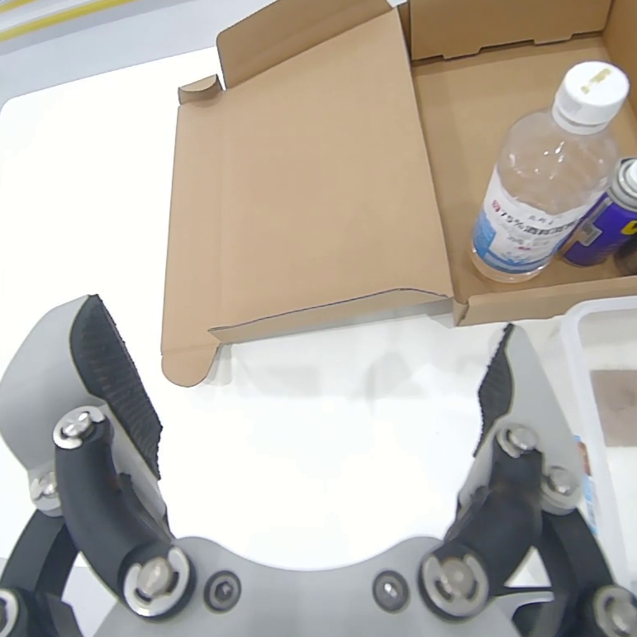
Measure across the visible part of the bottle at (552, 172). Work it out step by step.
Real span: about 6.3 cm
Opposite edges: (502, 148), (599, 195)
Span in the image = sqrt((599 - 502)^2 + (195 - 148)^2) = 108 px
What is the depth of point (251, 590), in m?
0.058
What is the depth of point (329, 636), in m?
0.054
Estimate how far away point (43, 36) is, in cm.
191.5
